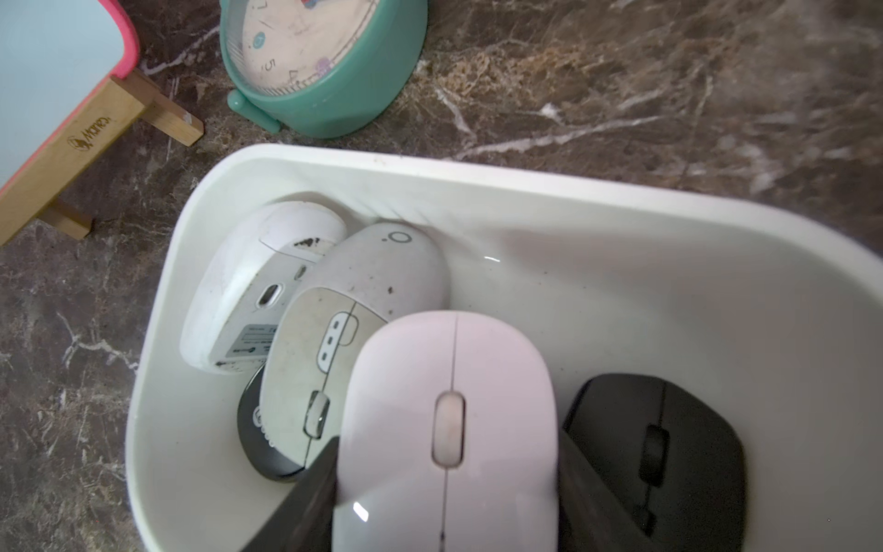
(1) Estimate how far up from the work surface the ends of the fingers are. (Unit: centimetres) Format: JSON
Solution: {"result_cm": 6.1}
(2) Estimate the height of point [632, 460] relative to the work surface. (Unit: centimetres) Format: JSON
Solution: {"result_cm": 2.7}
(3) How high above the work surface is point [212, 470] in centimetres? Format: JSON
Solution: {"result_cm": 4.1}
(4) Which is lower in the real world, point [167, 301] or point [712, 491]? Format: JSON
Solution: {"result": "point [712, 491]"}
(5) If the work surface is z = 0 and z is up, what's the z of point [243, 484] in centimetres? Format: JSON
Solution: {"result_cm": 3.2}
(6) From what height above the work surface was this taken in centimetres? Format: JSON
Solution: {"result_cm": 15.6}
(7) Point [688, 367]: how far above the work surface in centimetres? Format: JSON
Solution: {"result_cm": 0.0}
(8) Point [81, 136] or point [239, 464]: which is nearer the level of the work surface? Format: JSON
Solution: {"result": "point [239, 464]"}
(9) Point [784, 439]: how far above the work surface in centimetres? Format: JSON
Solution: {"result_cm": 2.9}
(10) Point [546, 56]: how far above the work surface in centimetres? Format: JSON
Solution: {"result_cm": 0.0}
